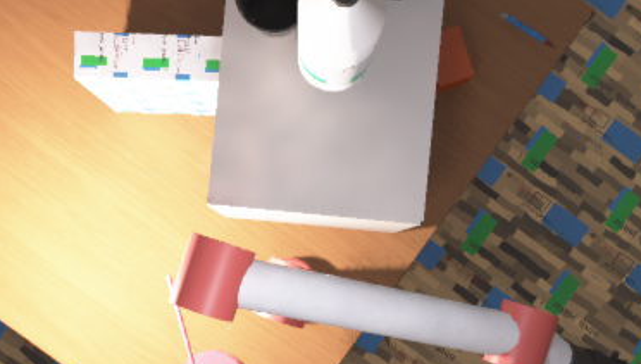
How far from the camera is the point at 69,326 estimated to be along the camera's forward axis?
1556 millimetres

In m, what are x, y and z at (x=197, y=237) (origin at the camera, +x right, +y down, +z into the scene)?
(-0.133, 0.060, 1.072)

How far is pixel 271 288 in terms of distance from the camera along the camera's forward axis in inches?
42.95

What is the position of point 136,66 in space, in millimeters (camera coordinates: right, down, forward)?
(-235, -147, 1292)

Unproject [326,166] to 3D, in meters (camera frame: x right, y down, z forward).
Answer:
(0.007, -0.018, 1.230)

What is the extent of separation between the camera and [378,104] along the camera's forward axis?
123.7 cm

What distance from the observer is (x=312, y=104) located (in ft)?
4.05

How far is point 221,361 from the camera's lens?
154.3 cm

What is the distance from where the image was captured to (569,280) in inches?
87.31

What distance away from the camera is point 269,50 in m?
1.24

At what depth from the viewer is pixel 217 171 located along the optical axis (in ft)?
4.03

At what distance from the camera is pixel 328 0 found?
3.137 feet
